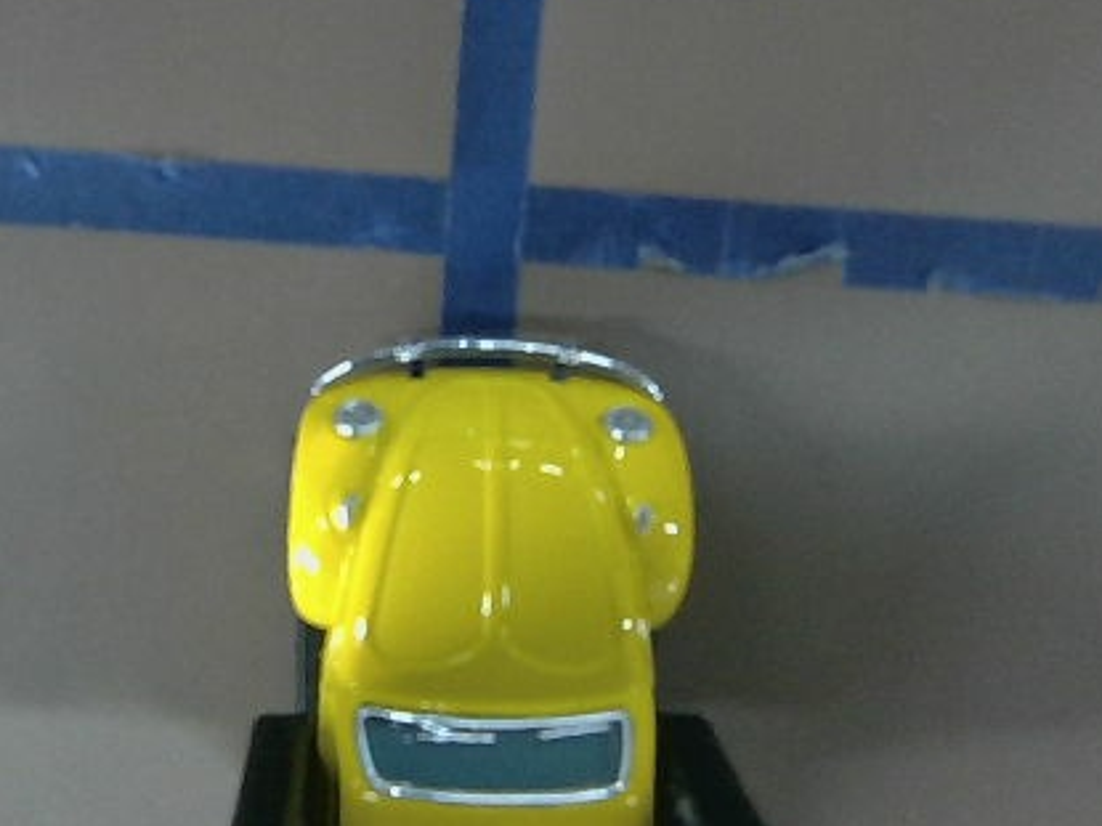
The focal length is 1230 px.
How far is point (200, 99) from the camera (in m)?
0.154
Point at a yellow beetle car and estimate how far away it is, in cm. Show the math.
Position in the image: (489, 529)
Edge pixels: (322, 658), (651, 658)
Span in pixels = 651 - 322 = 329 px
Real span: about 3.5 cm
Distance = focal length * real span / span in pixels = 1230 * 3.5 / 329 = 13.1 cm
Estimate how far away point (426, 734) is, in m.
0.127
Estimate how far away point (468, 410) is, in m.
0.135
